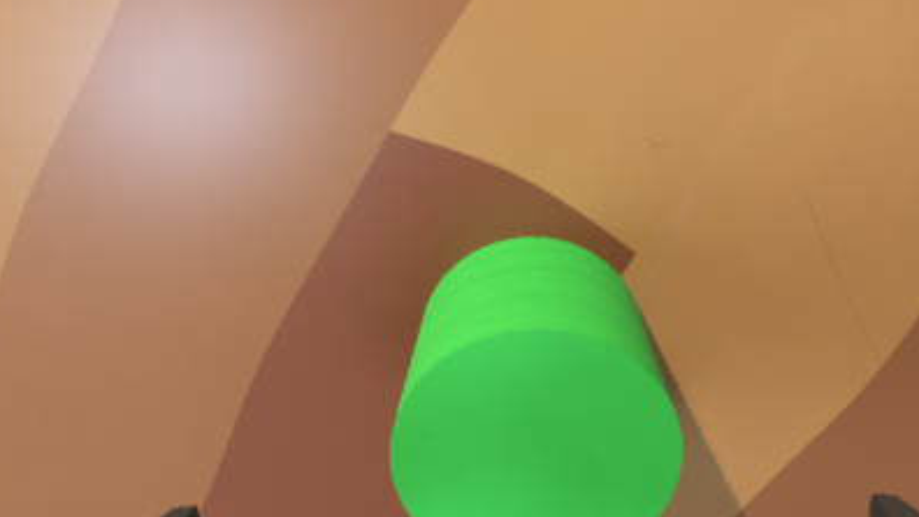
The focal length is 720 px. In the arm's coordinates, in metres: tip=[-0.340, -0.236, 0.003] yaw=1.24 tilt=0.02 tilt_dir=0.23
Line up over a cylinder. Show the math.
Cylinder: pixel (534, 413)
Where the gripper would land: (534, 485)
Gap right in the image ≈ 0.000 m
Gap up in the image ≈ 0.014 m
Image right, in the arm's axes = (cos(yaw), sin(yaw)) = (cos(1.24), sin(1.24)) = (0.325, 0.946)
Image up, in the arm's axes = (-sin(yaw), cos(yaw)) = (-0.946, 0.325)
Move = gap right · image right + gap up · image up = 0.000 · (0.325, 0.946) + 0.014 · (-0.946, 0.325) = (-0.013, 0.005) m
Goal = tip + move = (-0.340, -0.236) + (-0.013, 0.005) = (-0.353, -0.231) m
Length of the move = √((-0.013)² + 0.005²) = 0.014 m
Already lined up (within 0.02 m)? 0.014 < 0.02, so yes
